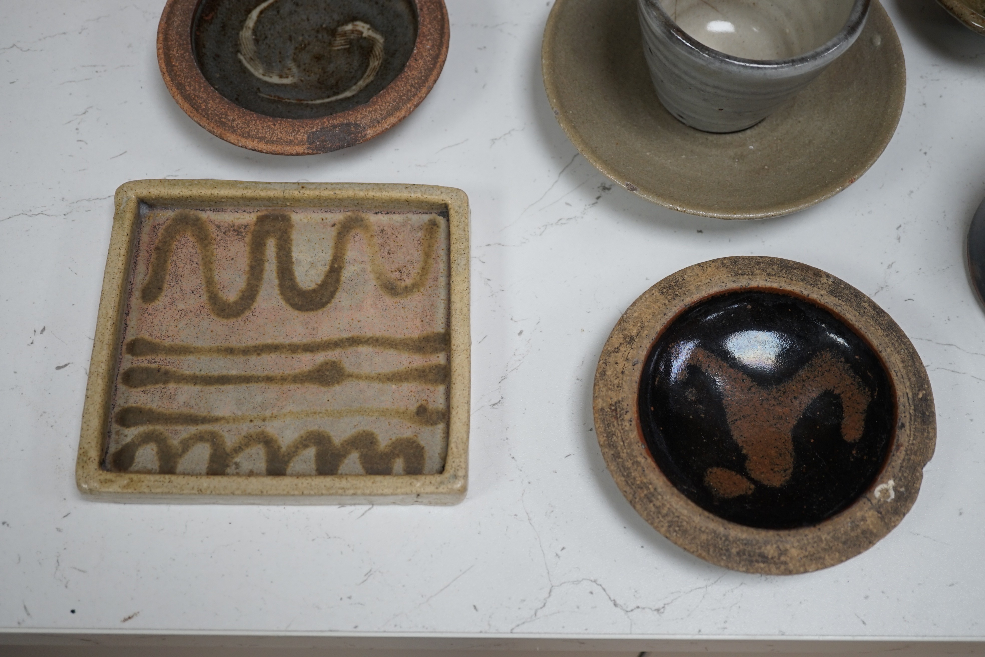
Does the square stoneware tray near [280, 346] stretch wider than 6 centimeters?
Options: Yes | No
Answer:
Yes
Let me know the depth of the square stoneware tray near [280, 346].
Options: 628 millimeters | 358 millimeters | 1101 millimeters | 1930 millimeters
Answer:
358 millimeters
